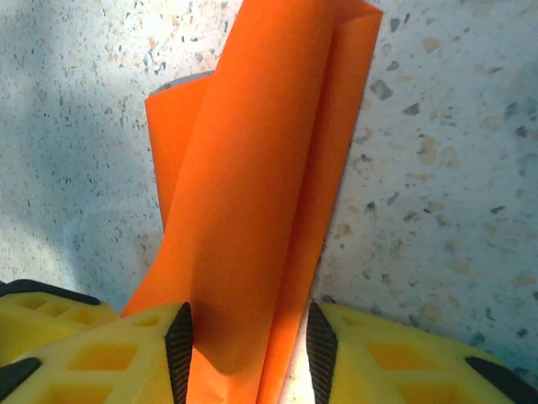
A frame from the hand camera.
Estimate the camera's range to the loosely orange paper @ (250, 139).
Its depth is about 0.083 m.
